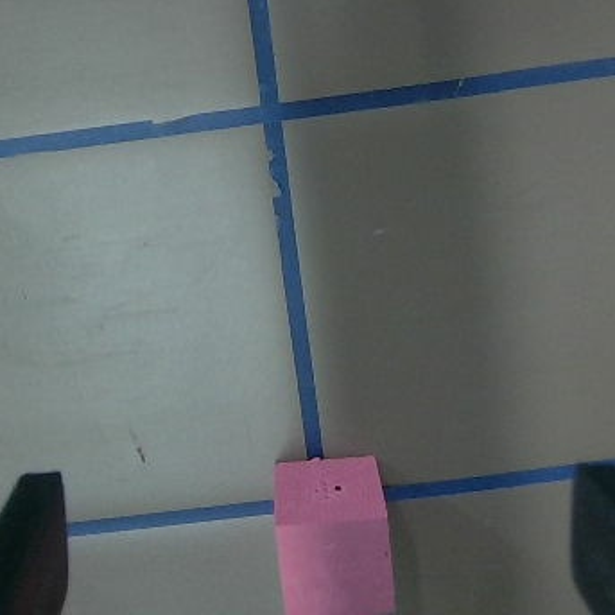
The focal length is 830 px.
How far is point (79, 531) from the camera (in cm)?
50.7
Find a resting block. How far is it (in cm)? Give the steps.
Pixel: (334, 544)
Endpoints: (276, 543), (387, 533)
Span in the image = √((387 − 276)² + (543 − 533)²) = 111 px
Real span ≈ 5.9 cm
Depth = focal length × real span / span in the image = 830 × 5.9 / 111 = 44.1 cm
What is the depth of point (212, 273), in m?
0.466
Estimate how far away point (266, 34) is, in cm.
43.4
